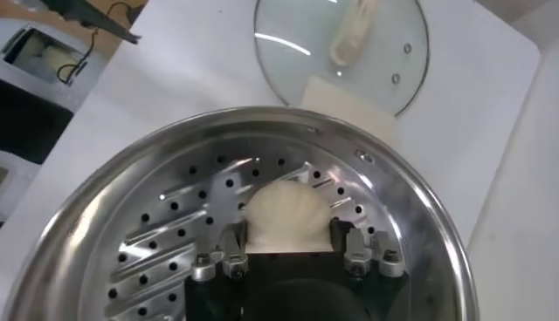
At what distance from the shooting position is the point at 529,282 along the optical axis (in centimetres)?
46.9

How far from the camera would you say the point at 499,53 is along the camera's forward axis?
50.0 centimetres

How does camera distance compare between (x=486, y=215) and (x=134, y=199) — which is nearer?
(x=134, y=199)

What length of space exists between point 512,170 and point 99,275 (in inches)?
23.61

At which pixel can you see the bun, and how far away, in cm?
(288, 210), 23.0 cm

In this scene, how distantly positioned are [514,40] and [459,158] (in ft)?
0.81

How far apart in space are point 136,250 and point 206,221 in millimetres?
59

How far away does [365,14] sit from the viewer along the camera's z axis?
16.42 inches

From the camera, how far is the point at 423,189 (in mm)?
210

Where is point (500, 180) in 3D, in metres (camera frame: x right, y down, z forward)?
(0.367, 0.024, 0.478)

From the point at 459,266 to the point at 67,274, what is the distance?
27.3 cm

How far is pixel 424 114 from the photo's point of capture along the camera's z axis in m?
0.46

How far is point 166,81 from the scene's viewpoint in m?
0.39

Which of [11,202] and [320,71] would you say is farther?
[11,202]

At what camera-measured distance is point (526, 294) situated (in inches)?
18.36

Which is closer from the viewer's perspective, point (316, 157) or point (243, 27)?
point (316, 157)

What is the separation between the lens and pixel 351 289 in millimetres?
141

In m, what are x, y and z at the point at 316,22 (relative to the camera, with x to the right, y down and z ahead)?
(0.053, -0.216, 0.431)
